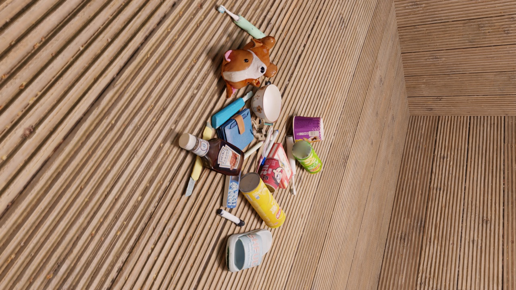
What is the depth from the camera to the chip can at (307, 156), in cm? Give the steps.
Edge pixels: (296, 141), (316, 173)
Physical size across the line of sight ≈ 13.6 cm
Apparent size = √((316 − 296)² + (173 − 141)²) = 38 px
Focal length ≈ 370 px
Depth = focal length × physical size ÷ apparent size = 370 × 13.6 ÷ 38 = 132.4 cm
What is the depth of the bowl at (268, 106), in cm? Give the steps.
Edge pixels: (270, 83), (270, 123)
Physical size across the line of sight ≈ 11.7 cm
Apparent size = 123 − 83 = 40 px
Depth = focal length × physical size ÷ apparent size = 370 × 11.7 ÷ 40 = 108.2 cm
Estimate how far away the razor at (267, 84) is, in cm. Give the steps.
Edge pixels: (268, 80), (267, 123)
Physical size across the line of sight ≈ 13.5 cm
Apparent size = √((268 − 267)² + (123 − 80)²) = 43 px
Depth = focal length × physical size ÷ apparent size = 370 × 13.5 ÷ 43 = 116.2 cm
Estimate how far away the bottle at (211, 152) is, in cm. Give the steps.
Edge pixels: (178, 139), (242, 165)
Physical size across the line of sight ≈ 16.6 cm
Apparent size = √((242 − 178)² + (165 − 139)²) = 69 px
Depth = focal length × physical size ÷ apparent size = 370 × 16.6 ÷ 69 = 89.0 cm
